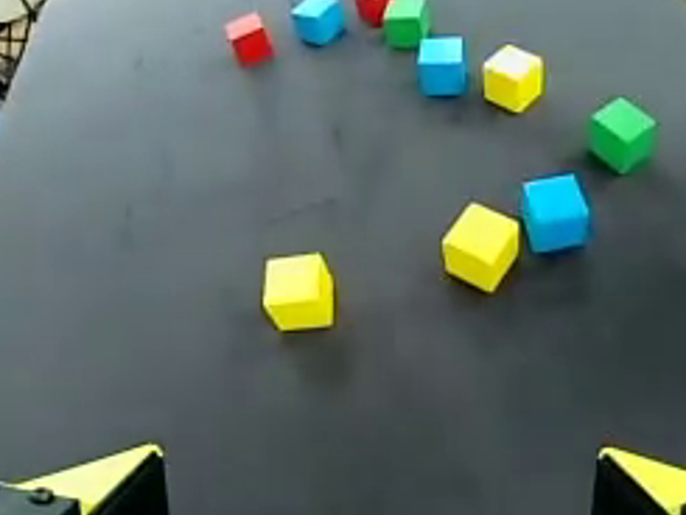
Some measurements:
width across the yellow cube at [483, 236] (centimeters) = 3.8
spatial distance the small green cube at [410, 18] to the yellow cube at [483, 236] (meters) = 0.216
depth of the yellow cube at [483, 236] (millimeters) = 306
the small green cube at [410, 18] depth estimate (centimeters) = 43.5
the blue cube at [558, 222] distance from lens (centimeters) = 30.6
